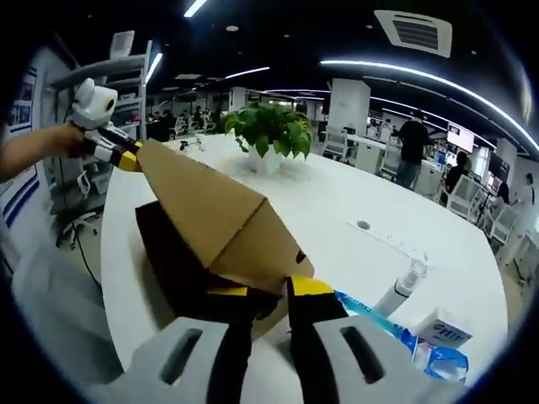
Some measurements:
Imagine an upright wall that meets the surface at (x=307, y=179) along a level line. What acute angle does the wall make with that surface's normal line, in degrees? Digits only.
0

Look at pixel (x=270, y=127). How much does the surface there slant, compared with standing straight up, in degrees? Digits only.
3

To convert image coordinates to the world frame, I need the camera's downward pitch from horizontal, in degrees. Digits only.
29

